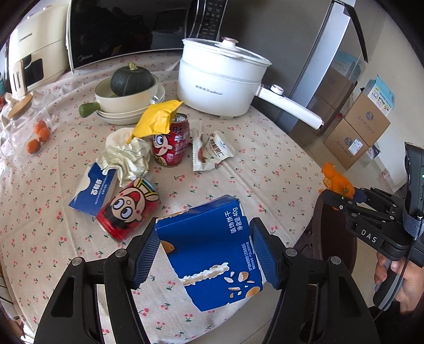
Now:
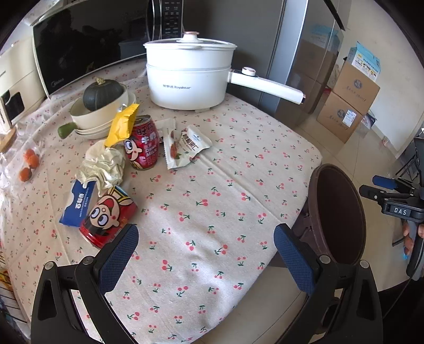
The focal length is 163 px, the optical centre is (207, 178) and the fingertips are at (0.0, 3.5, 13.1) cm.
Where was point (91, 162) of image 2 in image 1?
[117, 149]
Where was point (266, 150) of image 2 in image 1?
[282, 168]
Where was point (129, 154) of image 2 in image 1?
[157, 148]
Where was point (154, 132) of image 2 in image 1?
[187, 132]
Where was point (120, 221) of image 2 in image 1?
[143, 216]
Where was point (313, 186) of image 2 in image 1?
[318, 208]
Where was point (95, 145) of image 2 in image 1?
[118, 131]
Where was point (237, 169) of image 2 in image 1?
[256, 181]
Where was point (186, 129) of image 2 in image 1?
[213, 135]
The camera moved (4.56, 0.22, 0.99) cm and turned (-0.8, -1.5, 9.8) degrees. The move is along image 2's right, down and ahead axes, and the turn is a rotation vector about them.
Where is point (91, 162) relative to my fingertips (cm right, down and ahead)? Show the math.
Match in image 1: (117, 149)
Lens distortion: too large to triangulate
Estimated depth ≈ 20.7 cm
Right of the camera ≈ -18.1 cm
Down from the camera ≈ -2.6 cm
From the fingertips = (right, down, depth) − fingertips = (-18.1, -2.6, 20.7) − (0.0, 3.5, 13.1) = (-18.1, -6.1, 7.6) cm
Between the fingers? no
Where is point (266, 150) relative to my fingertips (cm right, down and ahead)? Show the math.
Match in image 1: (282, 168)
Lens distortion: too large to triangulate
Estimated depth ≈ 32.1 cm
Right of the camera ≈ 12.4 cm
Down from the camera ≈ -5.9 cm
From the fingertips = (right, down, depth) − fingertips = (12.4, -5.9, 32.1) − (0.0, 3.5, 13.1) = (12.4, -9.4, 19.0) cm
Between the fingers? no
